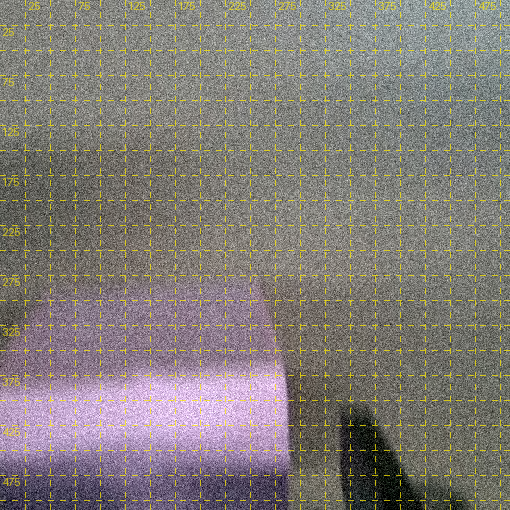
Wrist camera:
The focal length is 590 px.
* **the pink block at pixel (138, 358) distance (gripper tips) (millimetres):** 45
